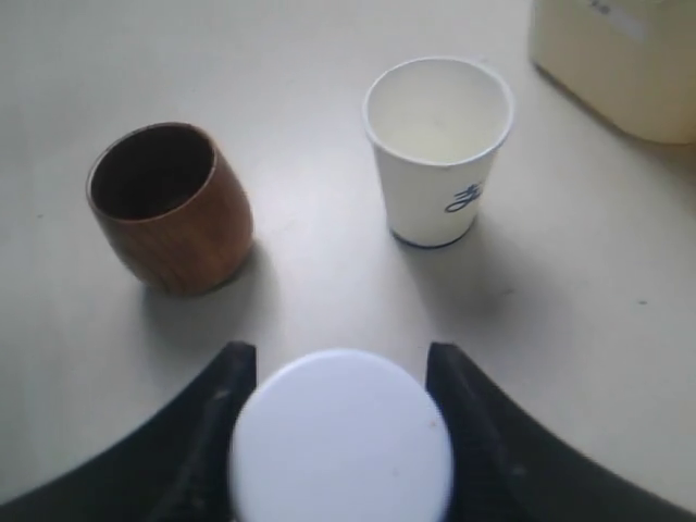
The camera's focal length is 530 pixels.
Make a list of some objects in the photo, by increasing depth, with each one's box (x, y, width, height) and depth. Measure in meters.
beige plastic container: [531, 0, 165, 144], 0.308 m
white paper cup: [363, 58, 151, 190], 0.312 m
brown wooden cup: [87, 123, 165, 172], 0.321 m

